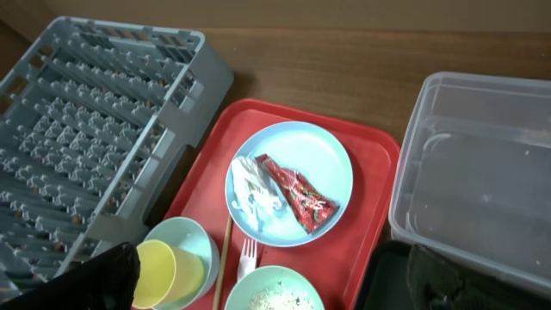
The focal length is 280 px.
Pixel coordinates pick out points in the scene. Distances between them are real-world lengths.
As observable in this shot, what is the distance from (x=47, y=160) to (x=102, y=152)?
0.428 ft

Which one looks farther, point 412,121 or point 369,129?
point 369,129

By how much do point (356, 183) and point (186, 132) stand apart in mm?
285

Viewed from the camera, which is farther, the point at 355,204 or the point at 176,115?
the point at 176,115

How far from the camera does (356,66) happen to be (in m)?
0.460

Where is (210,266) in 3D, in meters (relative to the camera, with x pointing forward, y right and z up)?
(0.366, -0.082, -0.147)

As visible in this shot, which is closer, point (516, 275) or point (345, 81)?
point (516, 275)

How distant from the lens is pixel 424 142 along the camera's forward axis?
0.370 m

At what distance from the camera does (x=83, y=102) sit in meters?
0.610

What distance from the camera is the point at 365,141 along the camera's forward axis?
15.77 inches

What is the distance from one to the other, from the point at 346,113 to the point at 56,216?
0.533 m

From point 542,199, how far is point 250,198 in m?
0.352

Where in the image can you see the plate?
(312,153)

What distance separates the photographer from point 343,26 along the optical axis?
49.9 cm

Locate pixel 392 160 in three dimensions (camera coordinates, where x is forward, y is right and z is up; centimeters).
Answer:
(37.6, 16.1, -0.8)

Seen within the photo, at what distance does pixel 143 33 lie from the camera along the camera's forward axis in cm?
53.2

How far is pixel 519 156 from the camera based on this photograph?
33.3 cm

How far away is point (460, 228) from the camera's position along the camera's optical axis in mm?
323
